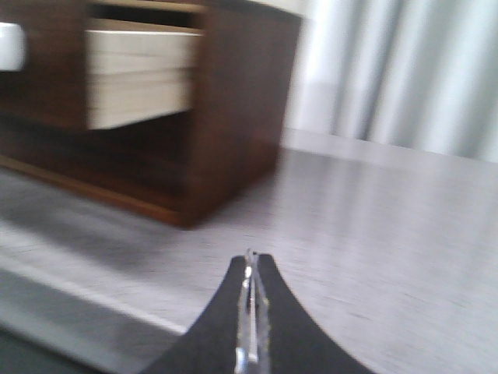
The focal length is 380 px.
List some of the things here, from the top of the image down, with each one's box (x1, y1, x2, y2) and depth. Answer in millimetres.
white curtain: [286, 0, 498, 162]; 711 mm
dark brown wooden cabinet: [0, 0, 301, 227]; 348 mm
beige drawer: [86, 21, 200, 129]; 283 mm

